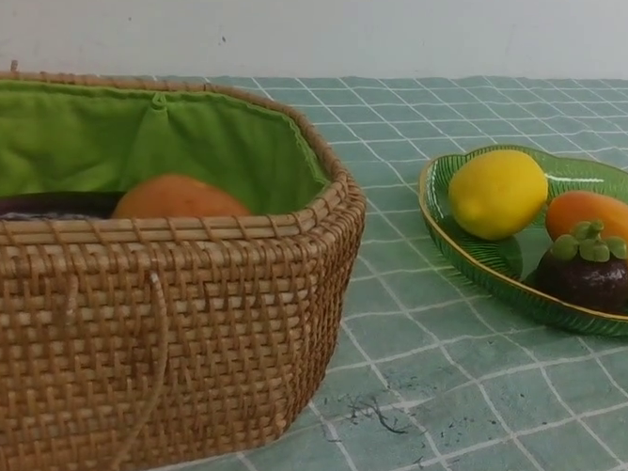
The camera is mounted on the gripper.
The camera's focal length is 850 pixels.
Determine the distance from the point at x=526, y=261 to the point at x=415, y=235. (in metres) Roughly is fine. Answer in JSON.
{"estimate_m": 0.08}
From this vantage point, how far off is the point at x=415, y=235, in metres? Roughly is fine. Answer in JSON.
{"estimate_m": 0.60}
I'd like the distance from the camera to the point at x=368, y=405. (in metres) Roughly is fine. Answer in JSON.
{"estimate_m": 0.44}
